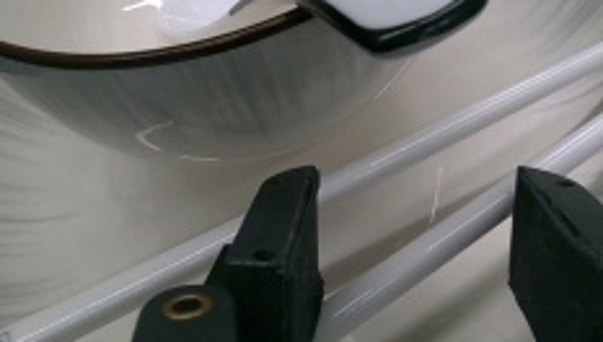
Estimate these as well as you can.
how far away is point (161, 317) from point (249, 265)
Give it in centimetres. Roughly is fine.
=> Looks like 1 cm.
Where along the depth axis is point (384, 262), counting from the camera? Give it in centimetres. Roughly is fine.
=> Maybe 12 cm.
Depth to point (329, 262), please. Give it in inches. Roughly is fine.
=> Somewhere near 5 in.
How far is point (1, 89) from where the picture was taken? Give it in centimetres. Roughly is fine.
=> It's 16 cm away.
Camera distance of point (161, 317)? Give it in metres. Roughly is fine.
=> The camera is 0.07 m from point (161, 317).
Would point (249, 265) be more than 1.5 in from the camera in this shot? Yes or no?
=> yes
